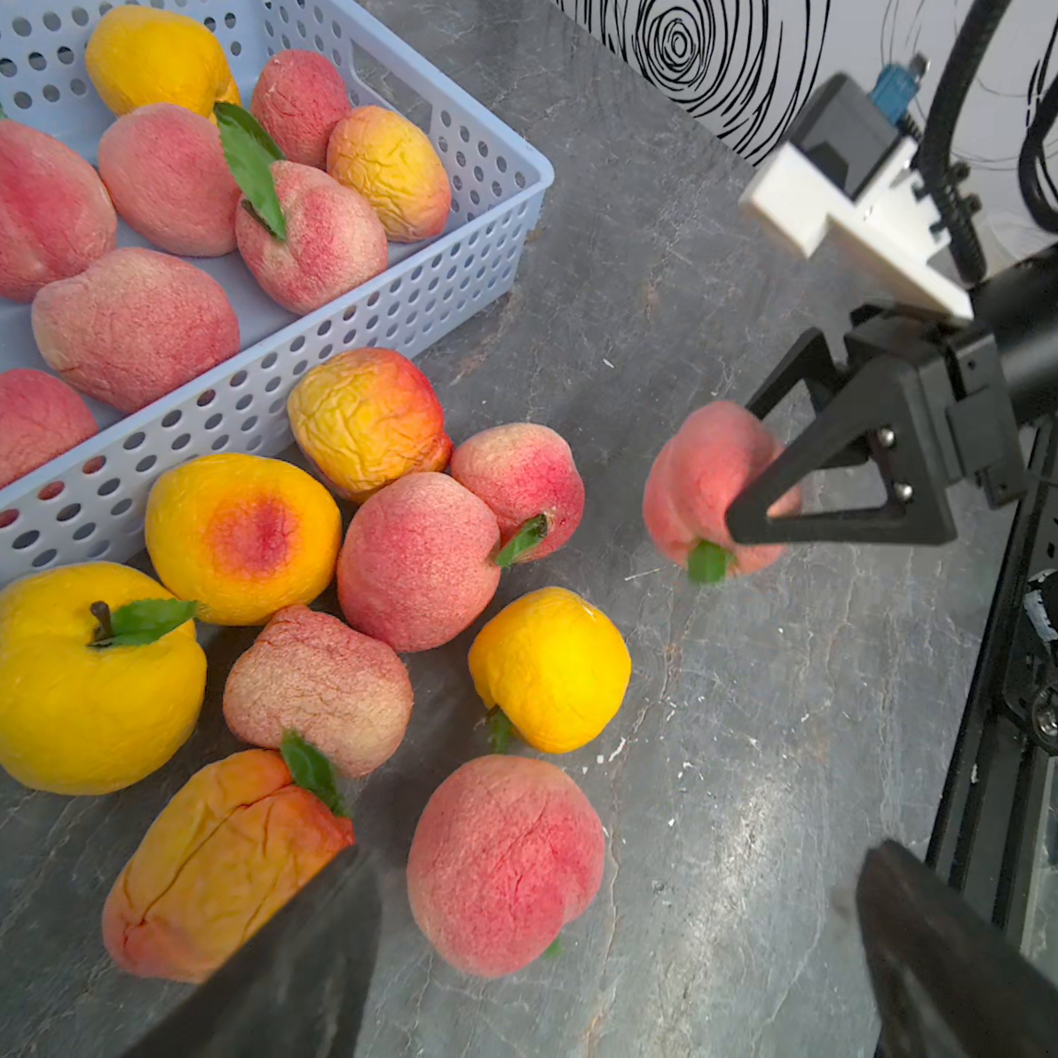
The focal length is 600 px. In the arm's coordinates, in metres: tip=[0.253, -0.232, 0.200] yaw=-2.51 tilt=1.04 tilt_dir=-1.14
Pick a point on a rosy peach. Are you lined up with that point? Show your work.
Rosy peach: pixel (504, 864)
Going straight down, the gripper lands at: (494, 892)
Gap right in the picture ≈ 0.002 m
Gap up in the picture ≈ 0.007 m
Picture right, in the arm's axes = (cos(yaw), sin(yaw)) = (cos(-2.51), sin(-2.51)) = (-0.807, -0.590)
Picture up, in the arm's axes = (-sin(yaw), cos(yaw)) = (0.590, -0.807)
Move = gap right · picture right + gap up · picture up = 0.002 · (-0.807, -0.590) + 0.007 · (0.590, -0.807) = (0.003, -0.007) m
Target = tip + move = (0.253, -0.232) + (0.003, -0.007) = (0.256, -0.239) m
Distance to move = √(0.003² + (-0.007)²) = 0.008 m
Lined up (within 0.02 m)? 0.008 < 0.02, so yes
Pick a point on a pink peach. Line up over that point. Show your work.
Pink peach: pixel (695, 471)
Going straight down, the gripper lands at: (494, 892)
Gap right in the picture ≈ 0.057 m
Gap up in the picture ≈ 0.137 m
Picture right, in the arm's axes = (cos(yaw), sin(yaw)) = (cos(-2.51), sin(-2.51)) = (-0.807, -0.590)
Picture up, in the arm's axes = (-sin(yaw), cos(yaw)) = (0.590, -0.807)
Move = gap right · picture right + gap up · picture up = 0.057 · (-0.807, -0.590) + 0.137 · (0.590, -0.807) = (0.035, -0.144) m
Target = tip + move = (0.253, -0.232) + (0.035, -0.144) = (0.288, -0.376) m
Distance to move = √(0.035² + (-0.144)²) = 0.148 m
Lined up already (within 0.02 m)? 0.148 ≥ 0.02, so no
